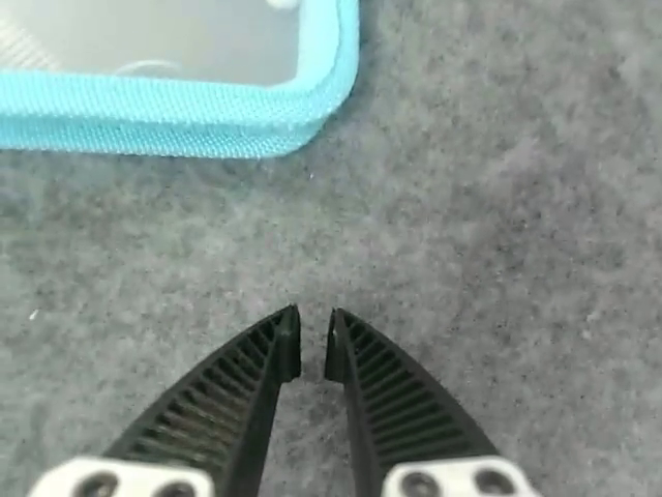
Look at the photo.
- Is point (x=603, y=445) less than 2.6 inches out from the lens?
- Nope.
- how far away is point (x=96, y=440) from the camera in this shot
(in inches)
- Roughly 5.0 inches.
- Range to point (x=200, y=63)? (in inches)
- Roughly 5.3 inches.
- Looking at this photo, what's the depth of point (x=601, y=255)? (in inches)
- Roughly 5.9 inches.
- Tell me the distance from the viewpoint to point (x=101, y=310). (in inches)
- Roughly 5.0 inches.
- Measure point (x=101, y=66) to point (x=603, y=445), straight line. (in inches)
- Roughly 7.4 inches.
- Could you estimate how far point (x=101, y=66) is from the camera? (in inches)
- Roughly 5.2 inches.
